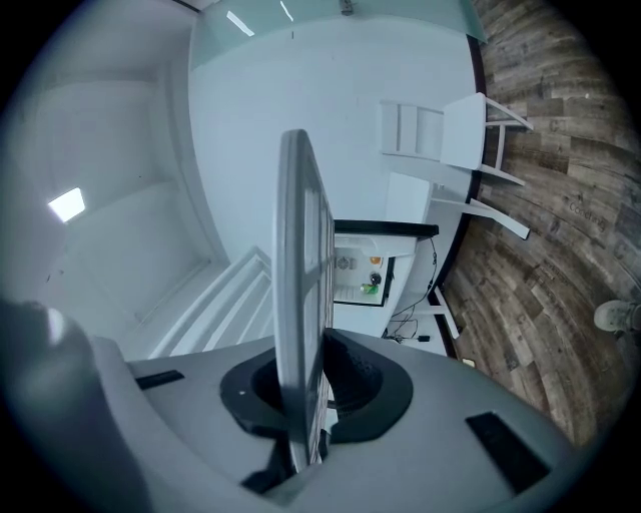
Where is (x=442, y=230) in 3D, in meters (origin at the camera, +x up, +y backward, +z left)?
(0.200, -1.063, -1.026)

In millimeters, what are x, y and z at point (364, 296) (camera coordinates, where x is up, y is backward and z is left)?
(-284, -992, -299)

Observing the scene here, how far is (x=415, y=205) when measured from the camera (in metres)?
0.584

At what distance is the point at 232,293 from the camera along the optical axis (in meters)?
1.206

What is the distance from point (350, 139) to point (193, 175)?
5.203 ft

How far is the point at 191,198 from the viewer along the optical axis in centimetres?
137.5

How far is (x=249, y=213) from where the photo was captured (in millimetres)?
1335

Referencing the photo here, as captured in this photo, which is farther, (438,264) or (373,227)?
(438,264)

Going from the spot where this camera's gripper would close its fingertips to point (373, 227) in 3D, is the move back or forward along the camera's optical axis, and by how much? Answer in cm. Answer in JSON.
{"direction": "forward", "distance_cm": 30.0}

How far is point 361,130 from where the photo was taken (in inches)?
32.86

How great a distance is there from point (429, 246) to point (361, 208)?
26.34 inches

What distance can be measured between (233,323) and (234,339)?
0.163m

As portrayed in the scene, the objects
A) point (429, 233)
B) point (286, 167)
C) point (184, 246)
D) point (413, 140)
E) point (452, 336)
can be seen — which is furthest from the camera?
point (184, 246)

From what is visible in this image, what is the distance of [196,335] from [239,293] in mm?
539

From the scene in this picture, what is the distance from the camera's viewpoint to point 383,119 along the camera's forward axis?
30.01 inches

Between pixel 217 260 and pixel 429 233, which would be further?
pixel 217 260

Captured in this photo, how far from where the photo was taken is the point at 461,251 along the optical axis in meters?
1.070

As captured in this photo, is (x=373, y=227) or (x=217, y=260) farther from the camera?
(x=217, y=260)

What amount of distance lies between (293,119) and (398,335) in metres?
1.881

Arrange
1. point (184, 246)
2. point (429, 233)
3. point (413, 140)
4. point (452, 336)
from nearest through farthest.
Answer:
point (429, 233) → point (413, 140) → point (452, 336) → point (184, 246)

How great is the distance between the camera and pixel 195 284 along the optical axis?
1.601 meters

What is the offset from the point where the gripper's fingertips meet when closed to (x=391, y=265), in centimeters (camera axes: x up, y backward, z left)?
(-0.8, -72.6, -42.0)

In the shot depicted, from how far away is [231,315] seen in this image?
1214 millimetres

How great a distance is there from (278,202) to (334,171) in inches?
44.55

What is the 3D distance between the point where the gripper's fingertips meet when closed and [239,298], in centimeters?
149.7

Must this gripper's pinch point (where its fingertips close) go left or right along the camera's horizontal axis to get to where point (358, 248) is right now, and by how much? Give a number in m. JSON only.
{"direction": "right", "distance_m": 0.273}

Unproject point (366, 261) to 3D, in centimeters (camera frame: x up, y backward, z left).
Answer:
(-4.6, -106.0, -32.9)
